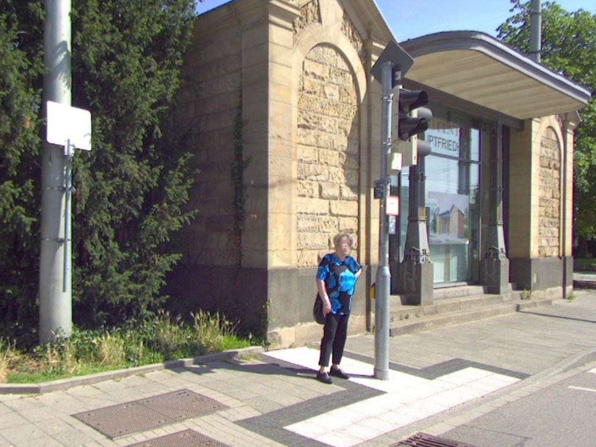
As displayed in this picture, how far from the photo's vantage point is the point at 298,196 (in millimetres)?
8328

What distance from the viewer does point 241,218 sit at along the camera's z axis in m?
7.32

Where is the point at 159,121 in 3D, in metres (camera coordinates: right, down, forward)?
(-1.81, -1.29, 7.66)

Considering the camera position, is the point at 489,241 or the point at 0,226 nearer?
the point at 0,226

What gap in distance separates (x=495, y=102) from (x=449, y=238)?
2991 mm

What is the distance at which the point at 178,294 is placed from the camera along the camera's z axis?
8.01 m

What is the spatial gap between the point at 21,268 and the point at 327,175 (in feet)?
14.9

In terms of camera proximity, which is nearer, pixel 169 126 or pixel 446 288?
pixel 169 126

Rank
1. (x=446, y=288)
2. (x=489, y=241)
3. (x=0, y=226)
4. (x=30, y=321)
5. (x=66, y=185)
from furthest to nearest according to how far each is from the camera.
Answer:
(x=489, y=241) → (x=446, y=288) → (x=66, y=185) → (x=30, y=321) → (x=0, y=226)

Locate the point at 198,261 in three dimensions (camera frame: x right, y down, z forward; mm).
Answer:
(-1310, 484, 7775)

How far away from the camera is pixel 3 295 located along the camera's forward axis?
18.9 feet

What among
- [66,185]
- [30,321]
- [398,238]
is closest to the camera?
[30,321]

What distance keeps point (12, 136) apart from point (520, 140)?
12.2m

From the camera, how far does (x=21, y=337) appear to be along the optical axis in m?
5.86

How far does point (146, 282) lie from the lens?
27.7ft

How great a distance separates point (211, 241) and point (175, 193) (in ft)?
3.28

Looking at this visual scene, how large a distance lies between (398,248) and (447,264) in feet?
10.4

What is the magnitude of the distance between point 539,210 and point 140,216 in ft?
36.9

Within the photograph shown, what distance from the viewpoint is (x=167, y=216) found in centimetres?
819

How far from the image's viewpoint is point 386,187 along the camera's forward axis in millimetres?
11008

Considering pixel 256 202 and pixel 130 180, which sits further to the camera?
pixel 256 202

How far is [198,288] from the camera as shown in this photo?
777 centimetres

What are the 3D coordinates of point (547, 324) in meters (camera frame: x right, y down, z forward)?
(4.18, 1.67, 11.07)
